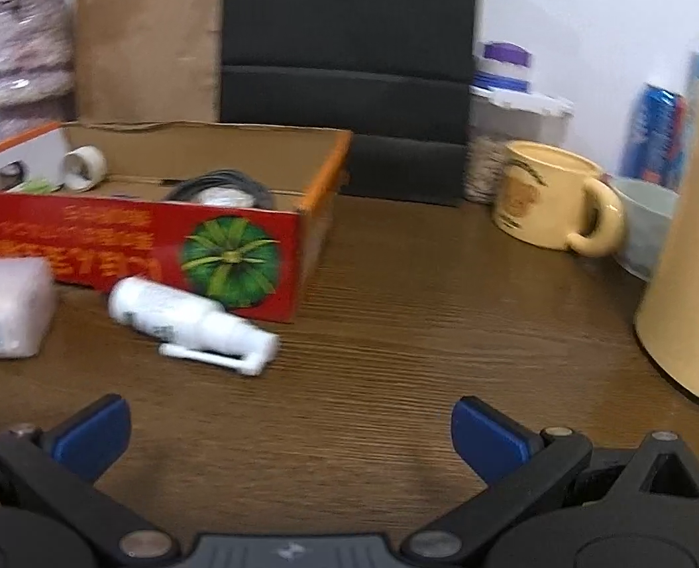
Question: Distance of the bowl near (646, 223) from the lens?
1: 2393 mm
2: 678 mm
3: 1274 mm
4: 361 mm
Answer: 4

Question: Is the yellow mug near (550, 196) nearer to the point the photo was taken from than pixel (508, 28)?
1: Yes
2: No
Answer: 1

Question: Relative to the camera, is pixel (616, 118) farther off than pixel (101, 166)?
1: Yes
2: No
Answer: 1

Question: does pixel (456, 561) exceed 25 mm in distance from the camera
1: No
2: Yes
Answer: 2

Question: Give the depth of pixel (576, 158) relative to the camera.
1: 1392 mm
2: 452 mm
3: 793 mm
Answer: 2

Question: Tell me the distance from the camera to pixel (637, 329).
1: 99 mm
2: 144 mm
3: 309 mm
4: 211 mm
Answer: 3

Question: the depth at pixel (3, 451)?
1: 34 mm
2: 68 mm
3: 48 mm
Answer: 2

